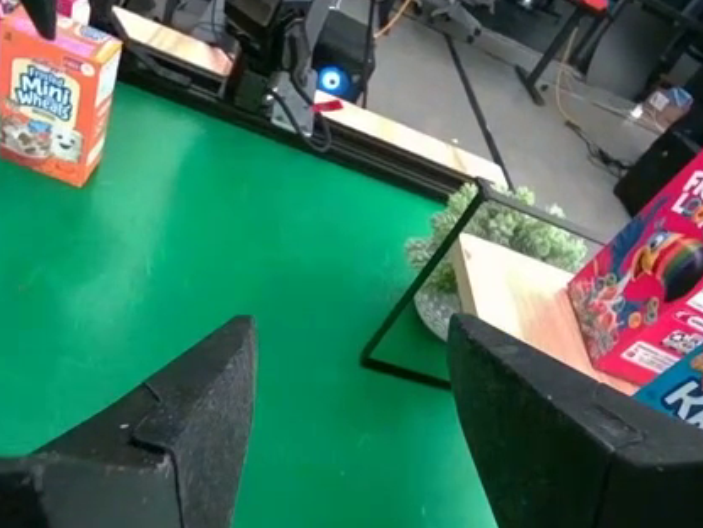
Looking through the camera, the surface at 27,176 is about 43 centimeters away.
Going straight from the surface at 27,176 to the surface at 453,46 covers 465 centimeters.
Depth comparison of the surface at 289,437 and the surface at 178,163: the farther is the surface at 178,163.
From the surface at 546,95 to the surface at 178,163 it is 464 centimeters.
